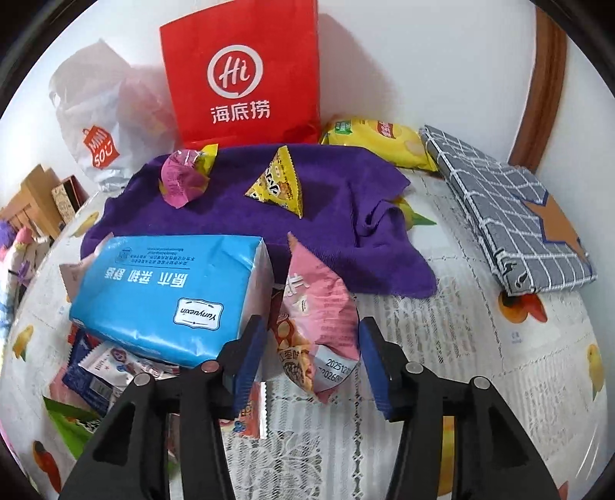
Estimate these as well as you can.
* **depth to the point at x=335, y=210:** 24.0 cm
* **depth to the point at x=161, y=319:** 10.7 cm
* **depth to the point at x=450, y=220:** 24.5 cm
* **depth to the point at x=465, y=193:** 22.6 cm
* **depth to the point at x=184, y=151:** 24.3 cm
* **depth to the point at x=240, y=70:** 23.1 cm
